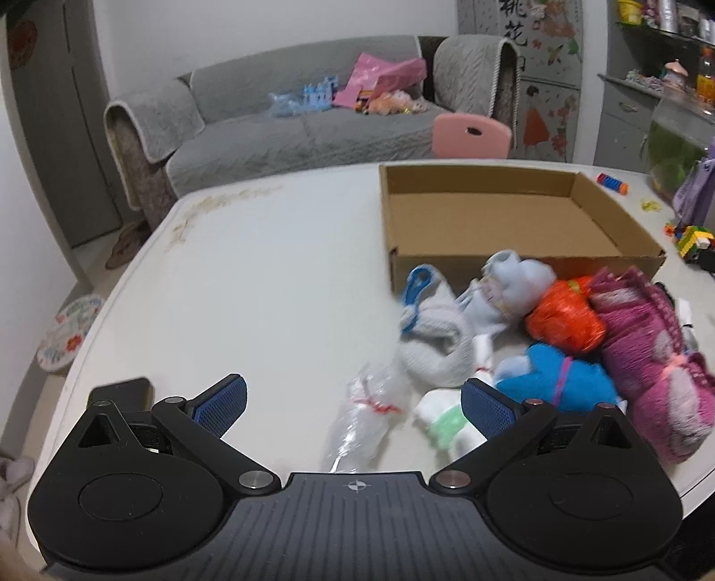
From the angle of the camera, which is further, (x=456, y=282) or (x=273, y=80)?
(x=273, y=80)

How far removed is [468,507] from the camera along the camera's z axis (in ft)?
0.17

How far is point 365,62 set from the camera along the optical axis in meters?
1.28

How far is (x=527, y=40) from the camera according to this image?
3.133 feet

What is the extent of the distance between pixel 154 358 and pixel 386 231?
0.26m

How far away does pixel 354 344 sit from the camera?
0.28 m

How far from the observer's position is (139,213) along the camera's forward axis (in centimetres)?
164.9

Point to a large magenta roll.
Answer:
[644, 352]

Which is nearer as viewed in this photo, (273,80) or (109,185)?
(273,80)

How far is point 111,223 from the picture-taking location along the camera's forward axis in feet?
5.40

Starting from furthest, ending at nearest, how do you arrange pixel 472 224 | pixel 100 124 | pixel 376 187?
1. pixel 100 124
2. pixel 376 187
3. pixel 472 224

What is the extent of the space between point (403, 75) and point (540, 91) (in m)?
0.63

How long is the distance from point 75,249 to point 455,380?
2504mm

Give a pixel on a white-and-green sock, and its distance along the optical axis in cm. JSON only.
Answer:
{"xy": [442, 423], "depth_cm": 18.6}

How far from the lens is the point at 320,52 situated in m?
1.28

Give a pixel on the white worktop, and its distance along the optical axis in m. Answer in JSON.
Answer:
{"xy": [267, 267], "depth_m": 0.367}

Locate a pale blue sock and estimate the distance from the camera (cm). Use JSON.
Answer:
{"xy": [505, 286], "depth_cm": 23.7}

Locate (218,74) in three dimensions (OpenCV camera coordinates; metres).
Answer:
(-0.692, -1.138, 1.274)

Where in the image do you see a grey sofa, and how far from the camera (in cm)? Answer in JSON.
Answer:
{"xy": [277, 116], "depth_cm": 125.9}

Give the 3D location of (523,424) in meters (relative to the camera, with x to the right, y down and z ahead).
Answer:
(0.045, 0.033, 0.078)

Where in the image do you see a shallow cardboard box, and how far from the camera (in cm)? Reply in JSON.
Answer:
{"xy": [500, 214], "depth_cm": 40.6}

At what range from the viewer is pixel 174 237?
449mm

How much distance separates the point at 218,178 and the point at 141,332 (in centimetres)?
97.1
